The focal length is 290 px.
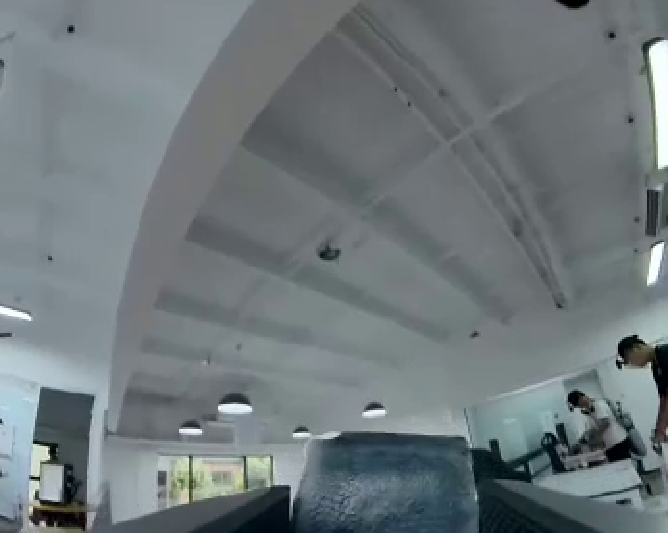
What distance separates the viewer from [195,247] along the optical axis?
138.72 inches

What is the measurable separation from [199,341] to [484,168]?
5070 millimetres

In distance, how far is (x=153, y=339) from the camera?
16.012ft

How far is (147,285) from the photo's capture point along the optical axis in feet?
5.270

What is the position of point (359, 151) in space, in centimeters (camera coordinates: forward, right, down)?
(267.7, 20.5, -104.9)

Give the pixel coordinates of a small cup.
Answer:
(382, 514)

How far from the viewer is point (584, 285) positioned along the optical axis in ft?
13.534

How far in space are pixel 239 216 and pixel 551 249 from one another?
3.820m

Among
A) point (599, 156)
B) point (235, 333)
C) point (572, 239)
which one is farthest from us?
point (235, 333)

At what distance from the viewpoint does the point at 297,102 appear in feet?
7.680

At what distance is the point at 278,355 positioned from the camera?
5.767 meters

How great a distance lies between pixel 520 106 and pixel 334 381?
6787 millimetres

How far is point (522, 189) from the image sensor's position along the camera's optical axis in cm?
262.1

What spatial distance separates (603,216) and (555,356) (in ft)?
9.589

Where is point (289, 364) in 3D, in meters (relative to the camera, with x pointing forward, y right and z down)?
(6.208, -1.023, 2.122)

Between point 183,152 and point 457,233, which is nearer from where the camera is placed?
point 183,152

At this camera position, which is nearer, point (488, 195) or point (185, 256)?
point (488, 195)

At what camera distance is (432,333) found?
18.522 feet
